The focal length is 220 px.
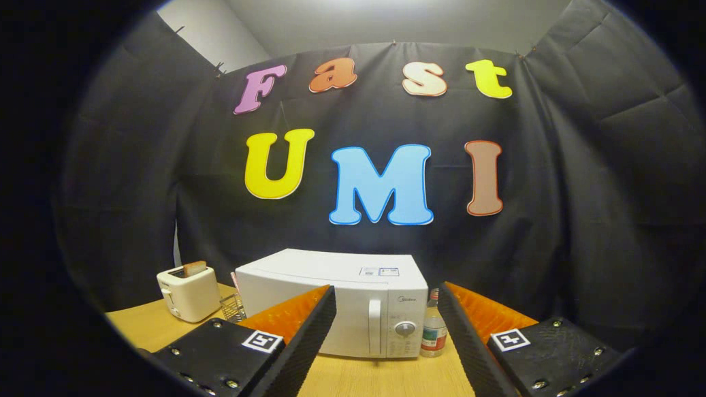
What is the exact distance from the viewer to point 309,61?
0.92m

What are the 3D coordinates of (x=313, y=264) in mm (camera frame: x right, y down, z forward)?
(-97, 177, 501)

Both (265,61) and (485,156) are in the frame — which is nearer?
(485,156)

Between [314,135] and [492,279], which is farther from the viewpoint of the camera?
[314,135]

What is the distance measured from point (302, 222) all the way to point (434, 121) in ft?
2.06

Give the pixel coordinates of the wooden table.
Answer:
(383, 391)

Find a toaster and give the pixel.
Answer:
(187, 293)

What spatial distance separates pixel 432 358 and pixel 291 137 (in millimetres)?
946

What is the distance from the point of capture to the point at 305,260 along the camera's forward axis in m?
0.54

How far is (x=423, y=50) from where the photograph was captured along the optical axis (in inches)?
31.06

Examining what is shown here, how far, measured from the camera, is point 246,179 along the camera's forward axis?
856 millimetres

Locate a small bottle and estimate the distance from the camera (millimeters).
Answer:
(433, 334), 351 millimeters

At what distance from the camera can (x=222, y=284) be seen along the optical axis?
802mm

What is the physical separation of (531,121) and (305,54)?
1.16m

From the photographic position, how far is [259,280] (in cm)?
39.2

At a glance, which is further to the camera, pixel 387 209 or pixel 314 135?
pixel 314 135

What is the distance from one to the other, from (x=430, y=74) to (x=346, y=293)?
939 millimetres

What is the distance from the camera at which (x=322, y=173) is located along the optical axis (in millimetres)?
792

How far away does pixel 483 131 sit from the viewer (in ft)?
2.21

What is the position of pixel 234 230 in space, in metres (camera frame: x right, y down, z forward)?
(-0.501, 0.149, 0.832)

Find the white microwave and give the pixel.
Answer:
[346, 306]
